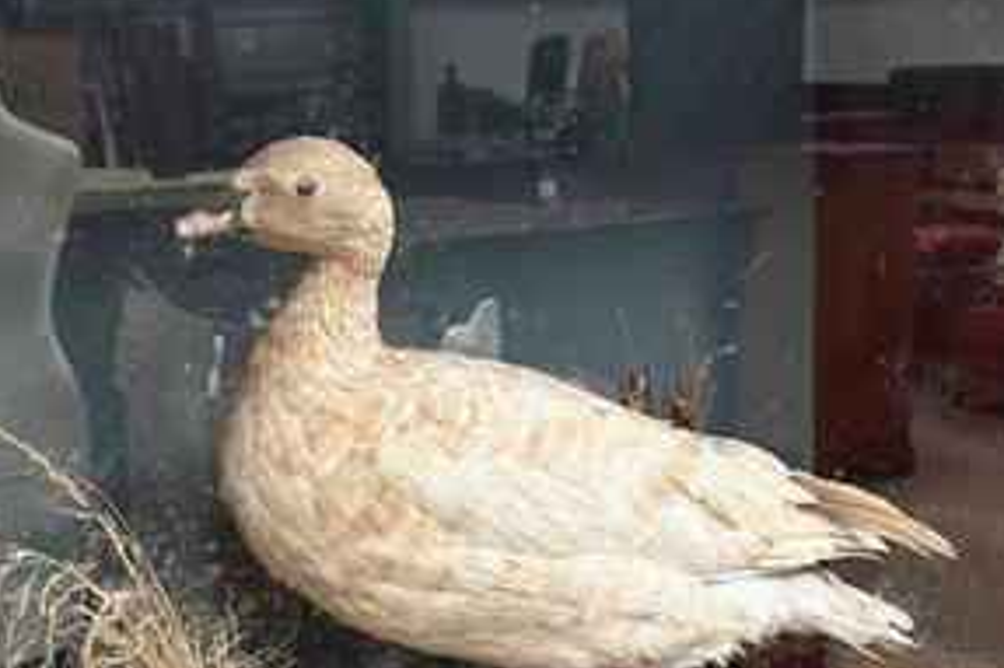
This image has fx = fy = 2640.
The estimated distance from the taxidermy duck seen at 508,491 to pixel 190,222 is 0.24 m.
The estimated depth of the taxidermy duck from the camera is 1.49 m.
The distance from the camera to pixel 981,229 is 1.66 m.
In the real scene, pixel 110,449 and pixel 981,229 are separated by 0.58 m, point to point.
